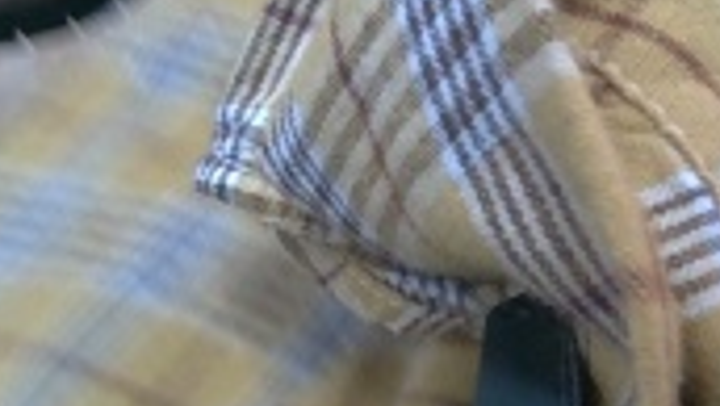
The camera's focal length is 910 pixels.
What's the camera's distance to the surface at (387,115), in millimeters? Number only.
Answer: 100
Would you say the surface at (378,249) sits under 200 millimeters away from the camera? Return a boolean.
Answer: true
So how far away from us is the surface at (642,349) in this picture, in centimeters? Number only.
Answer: 7.2
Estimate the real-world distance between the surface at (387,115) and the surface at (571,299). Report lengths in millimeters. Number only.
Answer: 30
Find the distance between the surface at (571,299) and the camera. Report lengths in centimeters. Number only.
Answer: 8.4
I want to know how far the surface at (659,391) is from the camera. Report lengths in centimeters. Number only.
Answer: 7.1
